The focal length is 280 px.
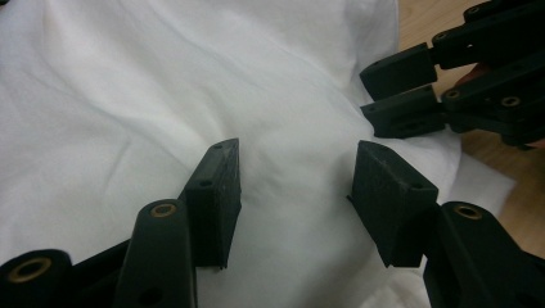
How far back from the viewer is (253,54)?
0.629 ft

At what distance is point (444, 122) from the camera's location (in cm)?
14.6

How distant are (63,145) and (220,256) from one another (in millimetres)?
140

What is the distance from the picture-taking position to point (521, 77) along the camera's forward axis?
4.73 inches

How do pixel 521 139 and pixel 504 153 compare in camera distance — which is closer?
pixel 521 139

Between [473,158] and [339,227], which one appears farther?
[473,158]

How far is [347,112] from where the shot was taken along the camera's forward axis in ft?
0.58

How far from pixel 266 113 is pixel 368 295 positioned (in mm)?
111

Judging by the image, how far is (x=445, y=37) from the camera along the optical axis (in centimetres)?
15.8

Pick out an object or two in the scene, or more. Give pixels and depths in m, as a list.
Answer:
- cloth (192, 96): 0.179 m

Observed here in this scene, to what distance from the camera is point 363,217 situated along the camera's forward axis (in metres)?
0.10

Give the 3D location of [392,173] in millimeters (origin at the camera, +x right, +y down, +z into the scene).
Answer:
(35, 6, 81)

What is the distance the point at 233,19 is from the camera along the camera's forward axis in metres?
0.20

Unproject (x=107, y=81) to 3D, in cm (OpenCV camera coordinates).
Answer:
(-10.7, -4.7, 18.0)

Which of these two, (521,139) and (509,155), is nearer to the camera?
(521,139)

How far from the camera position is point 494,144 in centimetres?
18.5

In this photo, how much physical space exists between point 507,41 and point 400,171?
12.0 centimetres

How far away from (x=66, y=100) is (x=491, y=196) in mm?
265
